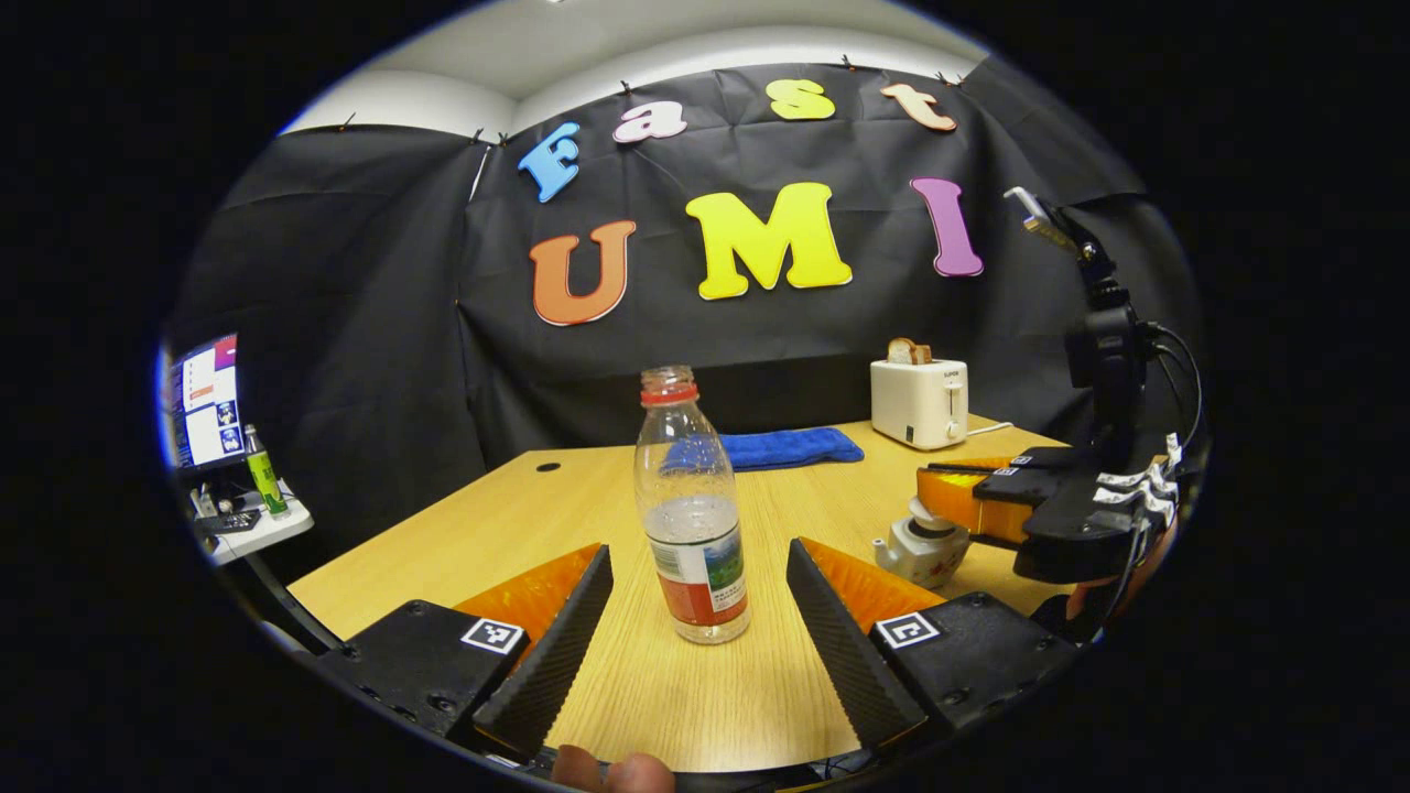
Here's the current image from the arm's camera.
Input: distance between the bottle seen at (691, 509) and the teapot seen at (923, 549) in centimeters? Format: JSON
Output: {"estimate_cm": 15.6}
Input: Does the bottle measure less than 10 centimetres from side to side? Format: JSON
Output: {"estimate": true}
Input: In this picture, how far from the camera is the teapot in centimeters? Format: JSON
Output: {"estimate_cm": 17.7}
